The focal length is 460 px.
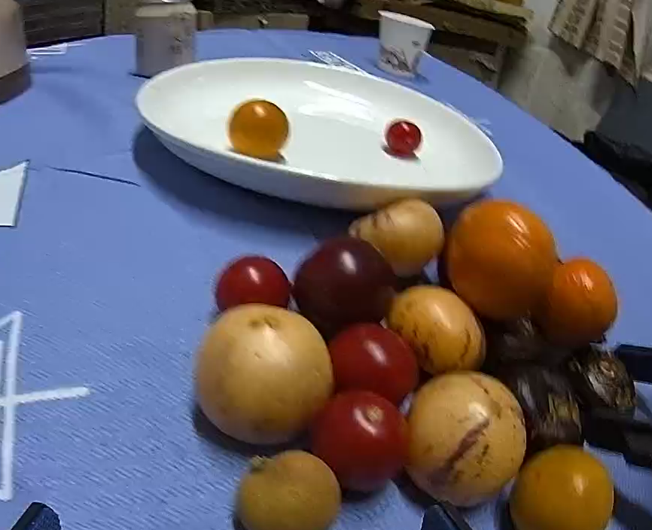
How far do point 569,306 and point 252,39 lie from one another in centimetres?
62.1

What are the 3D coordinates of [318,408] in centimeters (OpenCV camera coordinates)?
(-0.2, 4.3, 13.4)

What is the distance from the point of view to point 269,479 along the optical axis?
113mm

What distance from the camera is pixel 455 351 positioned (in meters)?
0.161

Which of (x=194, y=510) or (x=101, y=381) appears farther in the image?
(x=101, y=381)

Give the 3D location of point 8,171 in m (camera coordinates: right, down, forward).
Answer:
(-0.212, -0.079, 0.265)

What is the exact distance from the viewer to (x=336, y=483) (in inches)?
4.69

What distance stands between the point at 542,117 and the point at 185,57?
1.647 metres

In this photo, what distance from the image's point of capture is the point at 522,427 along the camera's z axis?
0.446 ft

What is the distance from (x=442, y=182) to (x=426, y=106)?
119 mm

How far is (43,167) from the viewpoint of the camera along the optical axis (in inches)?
10.66

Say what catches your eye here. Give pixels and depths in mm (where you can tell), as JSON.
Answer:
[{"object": "paper cup", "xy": [401, 42], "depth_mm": 571}, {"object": "white oval plate", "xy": [436, 176]}, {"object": "small tan fruit", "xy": [290, 498], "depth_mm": 110}, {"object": "can", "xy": [166, 35], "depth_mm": 416}, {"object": "orange tomato", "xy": [257, 128], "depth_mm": 267}, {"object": "small red tomato", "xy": [401, 136], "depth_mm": 328}]

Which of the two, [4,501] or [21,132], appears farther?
[21,132]

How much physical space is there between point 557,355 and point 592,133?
46.85 inches

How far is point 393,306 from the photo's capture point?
175 mm

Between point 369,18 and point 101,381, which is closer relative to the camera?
point 101,381

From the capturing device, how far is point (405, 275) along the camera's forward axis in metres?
0.218

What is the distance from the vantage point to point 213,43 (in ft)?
1.961
